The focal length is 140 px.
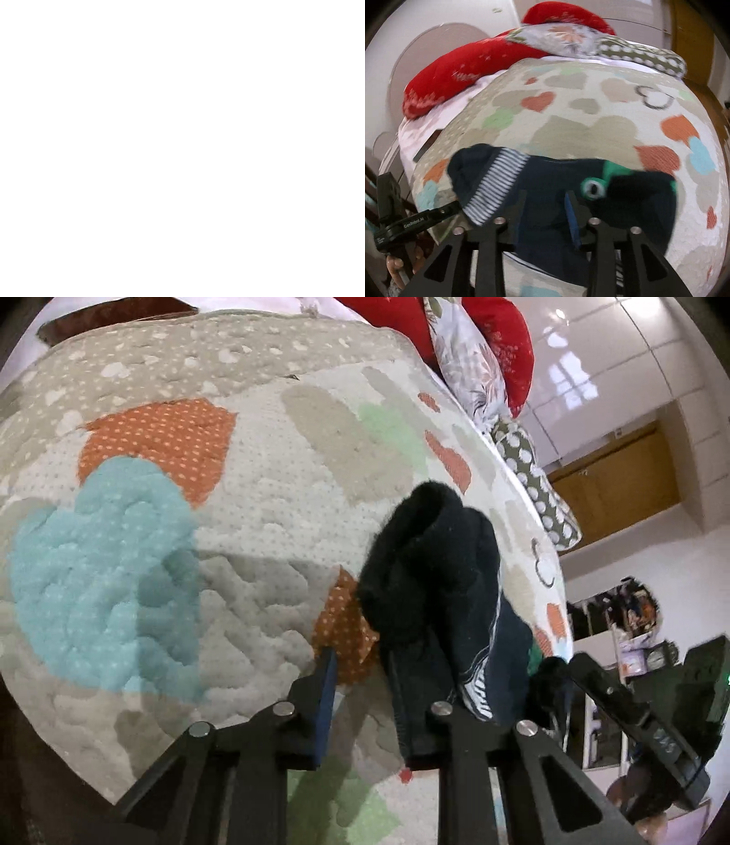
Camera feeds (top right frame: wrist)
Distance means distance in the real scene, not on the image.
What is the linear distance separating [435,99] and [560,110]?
71.3 centimetres

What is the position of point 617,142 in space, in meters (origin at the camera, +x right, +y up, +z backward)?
(0.124, 0.025, -0.217)

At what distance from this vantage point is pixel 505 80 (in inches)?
18.34

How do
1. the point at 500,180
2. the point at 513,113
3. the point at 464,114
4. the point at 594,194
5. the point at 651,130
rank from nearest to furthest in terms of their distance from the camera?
the point at 594,194 < the point at 500,180 < the point at 651,130 < the point at 513,113 < the point at 464,114

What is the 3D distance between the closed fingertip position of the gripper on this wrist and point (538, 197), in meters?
0.05

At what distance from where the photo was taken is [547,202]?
0.557 ft

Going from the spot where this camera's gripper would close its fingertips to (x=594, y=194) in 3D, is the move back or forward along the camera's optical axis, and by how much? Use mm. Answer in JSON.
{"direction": "forward", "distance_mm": 36}

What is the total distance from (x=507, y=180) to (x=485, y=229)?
12.5 centimetres

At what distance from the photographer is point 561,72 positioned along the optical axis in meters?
0.40

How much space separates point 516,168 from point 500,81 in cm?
43.7

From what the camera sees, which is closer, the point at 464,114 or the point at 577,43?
the point at 464,114

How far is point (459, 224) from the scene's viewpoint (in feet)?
0.62

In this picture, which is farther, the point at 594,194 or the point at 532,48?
the point at 532,48

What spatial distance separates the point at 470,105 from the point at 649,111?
0.52 m

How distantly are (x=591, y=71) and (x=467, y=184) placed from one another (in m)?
0.46

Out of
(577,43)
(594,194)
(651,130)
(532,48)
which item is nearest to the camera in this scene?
(594,194)

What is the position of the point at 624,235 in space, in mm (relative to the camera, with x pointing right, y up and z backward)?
(46, -45, -63)

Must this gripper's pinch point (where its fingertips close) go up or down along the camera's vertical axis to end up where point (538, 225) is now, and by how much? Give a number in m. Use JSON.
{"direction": "down", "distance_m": 0.040}

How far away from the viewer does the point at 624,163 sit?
7.62 inches

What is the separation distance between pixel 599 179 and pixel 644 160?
0.309 feet

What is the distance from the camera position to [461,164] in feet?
0.62

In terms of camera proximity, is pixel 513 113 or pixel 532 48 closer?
pixel 513 113

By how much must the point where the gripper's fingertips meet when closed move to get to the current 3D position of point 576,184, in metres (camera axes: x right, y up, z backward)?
(0.039, 0.001, -0.047)

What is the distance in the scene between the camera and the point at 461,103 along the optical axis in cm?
48.8

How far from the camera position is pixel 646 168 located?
0.18 metres

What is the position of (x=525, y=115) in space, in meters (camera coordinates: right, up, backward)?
(-0.045, 0.096, -0.310)

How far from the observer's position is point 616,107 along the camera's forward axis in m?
0.27
